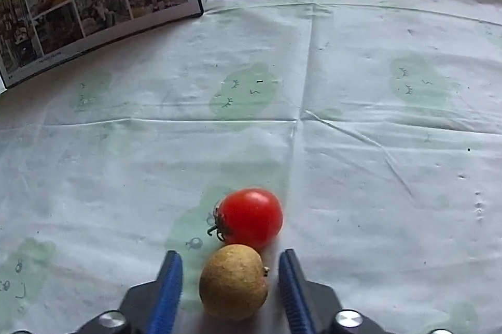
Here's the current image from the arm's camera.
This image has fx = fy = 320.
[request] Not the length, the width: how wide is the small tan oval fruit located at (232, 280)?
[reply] 2.4 centimeters
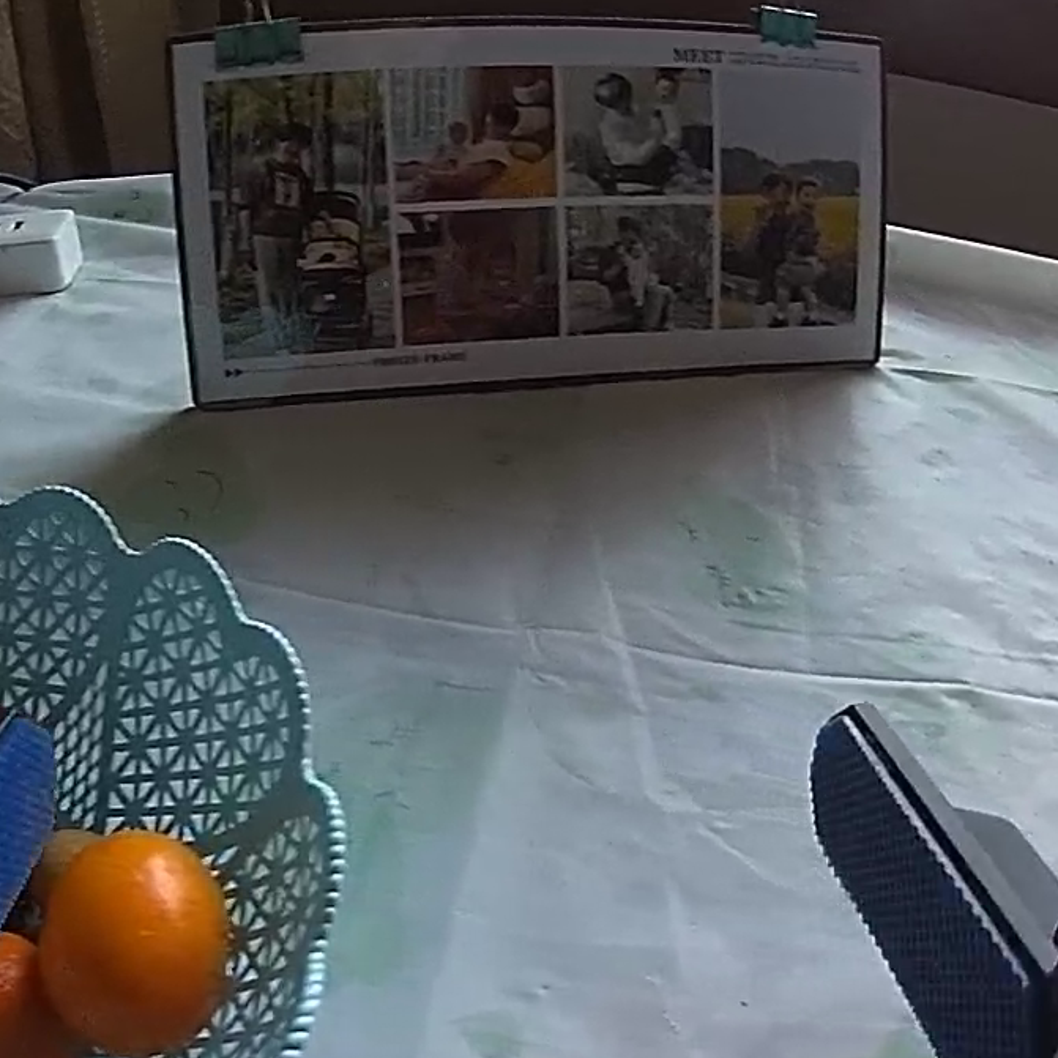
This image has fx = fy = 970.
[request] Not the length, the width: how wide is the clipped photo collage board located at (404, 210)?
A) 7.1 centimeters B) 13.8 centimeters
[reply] B
